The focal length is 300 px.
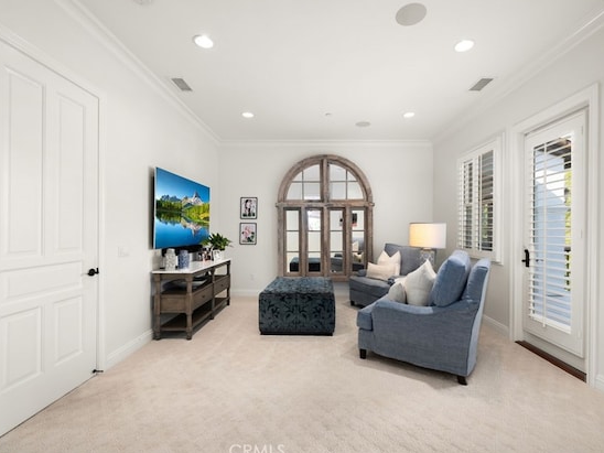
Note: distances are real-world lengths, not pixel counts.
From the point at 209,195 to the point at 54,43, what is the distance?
115 inches

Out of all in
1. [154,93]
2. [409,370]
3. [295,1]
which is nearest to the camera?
[295,1]

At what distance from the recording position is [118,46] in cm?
269

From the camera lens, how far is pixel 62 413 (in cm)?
207

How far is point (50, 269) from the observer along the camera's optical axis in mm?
2177

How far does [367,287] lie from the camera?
4474 mm

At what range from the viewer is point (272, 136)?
5231 millimetres

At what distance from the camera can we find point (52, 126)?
217 centimetres

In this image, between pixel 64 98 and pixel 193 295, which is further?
pixel 193 295

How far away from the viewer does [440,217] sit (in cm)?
504

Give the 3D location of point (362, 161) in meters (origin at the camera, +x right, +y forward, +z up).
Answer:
(1.13, 5.46, 1.21)

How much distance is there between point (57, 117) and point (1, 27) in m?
0.54

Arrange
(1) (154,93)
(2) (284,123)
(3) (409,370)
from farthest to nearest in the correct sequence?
(2) (284,123), (1) (154,93), (3) (409,370)

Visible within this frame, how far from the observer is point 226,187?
5625 millimetres

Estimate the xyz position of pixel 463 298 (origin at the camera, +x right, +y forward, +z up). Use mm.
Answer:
(1333, 2367, -589)

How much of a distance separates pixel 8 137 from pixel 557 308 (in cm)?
438

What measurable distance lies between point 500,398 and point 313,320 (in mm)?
1875

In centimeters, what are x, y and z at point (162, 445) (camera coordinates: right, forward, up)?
(-79, 174, -125)

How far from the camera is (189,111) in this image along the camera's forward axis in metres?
4.16

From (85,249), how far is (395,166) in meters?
4.74

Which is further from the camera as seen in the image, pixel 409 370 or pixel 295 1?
pixel 409 370

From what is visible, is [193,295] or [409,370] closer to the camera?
[409,370]

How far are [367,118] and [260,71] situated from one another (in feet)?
6.13
